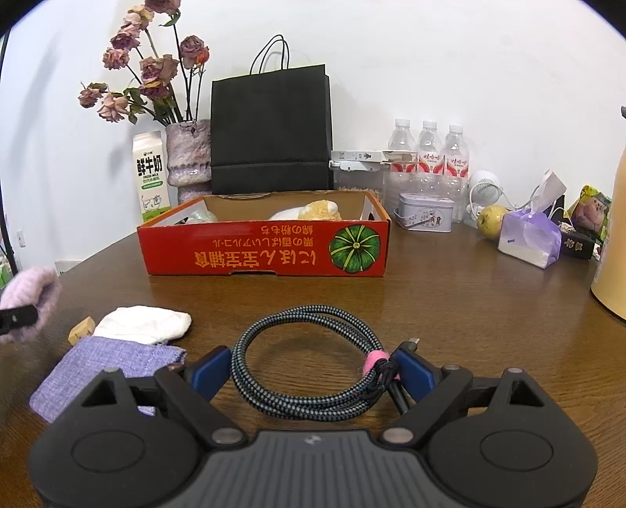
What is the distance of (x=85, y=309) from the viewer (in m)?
0.286

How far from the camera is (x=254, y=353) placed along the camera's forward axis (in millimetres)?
226

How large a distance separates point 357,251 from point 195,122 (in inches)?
18.56

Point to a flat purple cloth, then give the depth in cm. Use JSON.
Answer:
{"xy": [92, 365], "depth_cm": 17.7}

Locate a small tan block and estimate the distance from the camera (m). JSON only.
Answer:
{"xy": [81, 332], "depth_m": 0.216}

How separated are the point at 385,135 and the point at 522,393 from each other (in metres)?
0.639

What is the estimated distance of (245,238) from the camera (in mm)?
333

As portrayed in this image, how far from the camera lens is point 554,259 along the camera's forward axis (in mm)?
370

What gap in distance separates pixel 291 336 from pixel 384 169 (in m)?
0.409

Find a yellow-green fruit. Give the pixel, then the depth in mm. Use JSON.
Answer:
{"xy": [489, 221], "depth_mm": 461}

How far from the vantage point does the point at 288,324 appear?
0.264 m

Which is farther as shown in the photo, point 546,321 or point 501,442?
point 546,321

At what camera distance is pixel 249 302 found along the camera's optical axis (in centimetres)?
30.1

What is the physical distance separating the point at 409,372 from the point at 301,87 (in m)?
0.542

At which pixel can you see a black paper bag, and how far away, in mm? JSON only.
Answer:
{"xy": [272, 129], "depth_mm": 516}

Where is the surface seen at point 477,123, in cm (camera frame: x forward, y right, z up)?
(52.3, 38.0, 36.8)

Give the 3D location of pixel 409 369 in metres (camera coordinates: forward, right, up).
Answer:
(0.118, 0.042, -0.038)

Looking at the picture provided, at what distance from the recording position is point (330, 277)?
0.349 m

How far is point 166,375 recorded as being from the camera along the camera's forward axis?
8.1cm

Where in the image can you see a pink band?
[375,357]

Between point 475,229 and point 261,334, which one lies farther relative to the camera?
point 475,229

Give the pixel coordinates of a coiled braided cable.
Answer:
(309,352)
